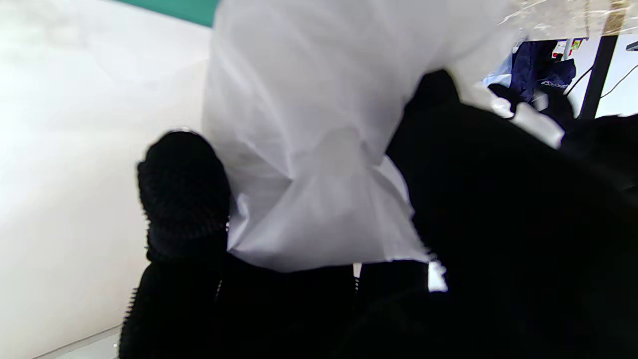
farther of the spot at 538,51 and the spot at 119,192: The spot at 538,51
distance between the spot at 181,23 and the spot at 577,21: 763mm
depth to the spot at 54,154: 389mm
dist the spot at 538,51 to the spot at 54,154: 1311mm
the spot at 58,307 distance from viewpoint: 426mm
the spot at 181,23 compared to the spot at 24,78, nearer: The spot at 24,78
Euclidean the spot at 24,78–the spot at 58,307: 346mm
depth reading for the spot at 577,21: 533mm
